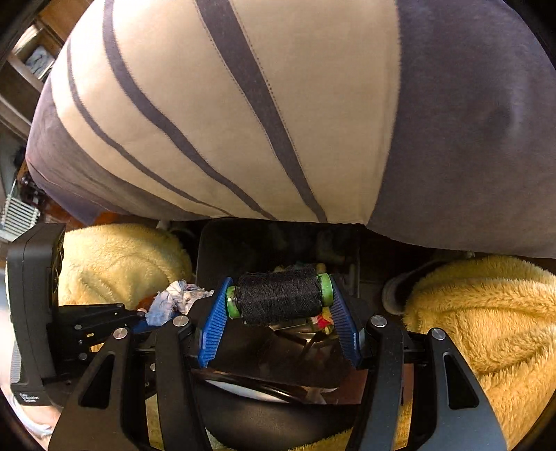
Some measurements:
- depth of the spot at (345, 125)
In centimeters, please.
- 6.8 cm.
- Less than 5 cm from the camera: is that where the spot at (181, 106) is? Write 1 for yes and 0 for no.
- 0
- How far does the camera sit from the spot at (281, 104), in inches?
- 2.6 in.
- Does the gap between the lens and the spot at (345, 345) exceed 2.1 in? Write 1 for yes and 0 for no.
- 1
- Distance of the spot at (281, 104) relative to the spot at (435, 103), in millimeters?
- 52 mm.
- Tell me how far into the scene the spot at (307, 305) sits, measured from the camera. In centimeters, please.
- 10.2 cm.
